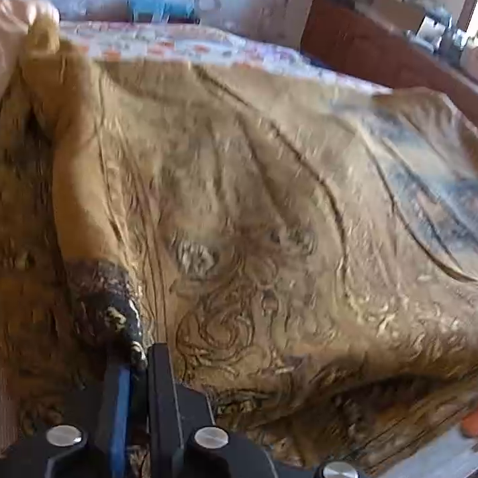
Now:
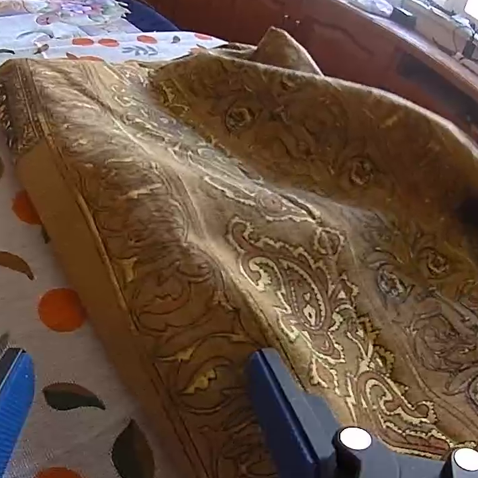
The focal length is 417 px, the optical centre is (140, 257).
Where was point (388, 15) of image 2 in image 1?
out of view
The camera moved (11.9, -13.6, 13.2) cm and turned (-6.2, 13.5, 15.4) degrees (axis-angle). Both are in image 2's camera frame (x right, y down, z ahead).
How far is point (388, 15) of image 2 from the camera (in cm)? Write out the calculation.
Match in image 1: out of view, so can't triangulate
Depth ~ 97.5 cm
